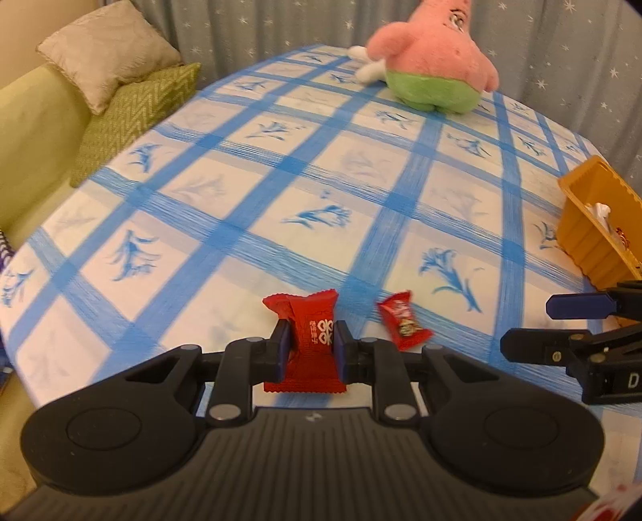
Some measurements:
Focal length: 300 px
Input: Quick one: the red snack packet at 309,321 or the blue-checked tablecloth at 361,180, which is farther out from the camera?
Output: The blue-checked tablecloth sits farther back.
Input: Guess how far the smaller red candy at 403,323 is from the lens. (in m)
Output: The depth is 0.175 m.
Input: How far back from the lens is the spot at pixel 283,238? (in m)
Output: Close to 0.237 m.
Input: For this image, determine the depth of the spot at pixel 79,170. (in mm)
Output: It's roughly 722 mm from the lens.
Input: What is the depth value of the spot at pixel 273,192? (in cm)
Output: Close to 27.0 cm.
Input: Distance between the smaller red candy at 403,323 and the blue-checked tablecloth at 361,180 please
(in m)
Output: Best guess: 0.158 m.
